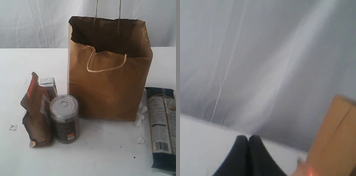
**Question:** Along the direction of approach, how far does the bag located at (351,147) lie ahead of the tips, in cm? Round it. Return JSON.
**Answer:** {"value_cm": 20}

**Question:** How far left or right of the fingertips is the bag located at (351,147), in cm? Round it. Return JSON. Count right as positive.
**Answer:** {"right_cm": 18}

